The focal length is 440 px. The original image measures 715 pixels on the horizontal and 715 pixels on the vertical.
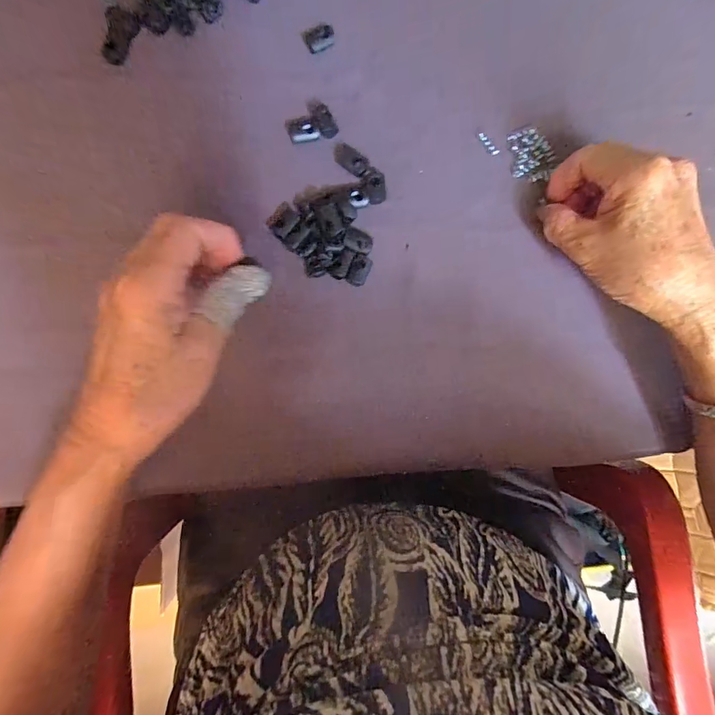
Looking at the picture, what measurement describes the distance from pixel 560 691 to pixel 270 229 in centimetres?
30.8

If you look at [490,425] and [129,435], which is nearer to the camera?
[129,435]

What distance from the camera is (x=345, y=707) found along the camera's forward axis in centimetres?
20.9

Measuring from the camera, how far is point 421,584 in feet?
0.883

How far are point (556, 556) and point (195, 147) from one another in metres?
0.425

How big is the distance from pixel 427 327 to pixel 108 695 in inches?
12.75

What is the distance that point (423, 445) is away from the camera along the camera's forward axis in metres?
0.315

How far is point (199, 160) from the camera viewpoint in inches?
11.69

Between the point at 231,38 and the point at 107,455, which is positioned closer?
the point at 107,455

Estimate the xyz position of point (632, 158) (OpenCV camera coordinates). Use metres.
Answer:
(0.158, -0.114, 0.251)

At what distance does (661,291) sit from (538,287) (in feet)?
0.278

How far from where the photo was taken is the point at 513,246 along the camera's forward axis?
12.51 inches

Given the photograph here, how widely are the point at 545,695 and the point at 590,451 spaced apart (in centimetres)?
16.6

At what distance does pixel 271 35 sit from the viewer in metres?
0.314

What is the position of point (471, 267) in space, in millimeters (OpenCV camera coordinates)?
(83, -65, 318)

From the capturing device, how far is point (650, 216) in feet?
0.805

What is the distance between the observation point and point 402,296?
1.019ft

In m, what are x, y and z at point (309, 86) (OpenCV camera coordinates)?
(-0.034, -0.195, 0.313)

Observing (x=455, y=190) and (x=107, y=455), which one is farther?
(x=455, y=190)

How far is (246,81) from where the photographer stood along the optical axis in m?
0.310

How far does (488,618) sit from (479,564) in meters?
0.037
